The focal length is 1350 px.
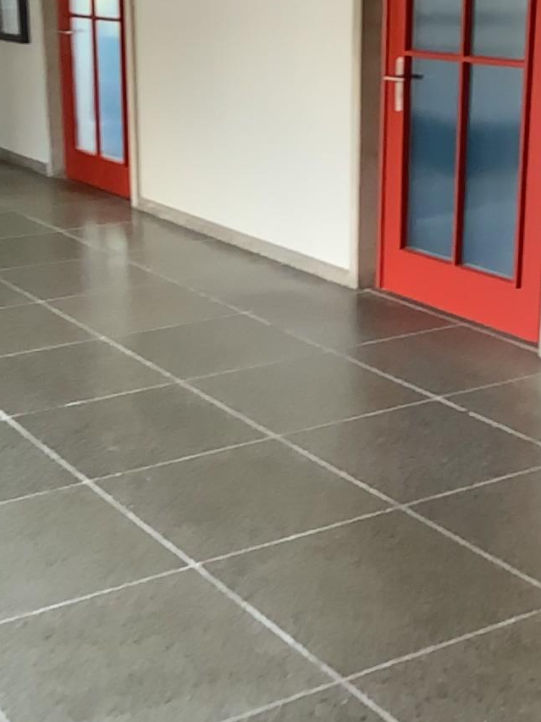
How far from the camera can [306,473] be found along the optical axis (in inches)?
165

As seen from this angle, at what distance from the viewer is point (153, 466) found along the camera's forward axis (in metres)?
4.24

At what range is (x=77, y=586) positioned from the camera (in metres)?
3.48

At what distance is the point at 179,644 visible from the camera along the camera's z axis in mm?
3201

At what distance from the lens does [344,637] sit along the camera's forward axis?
3.23 metres
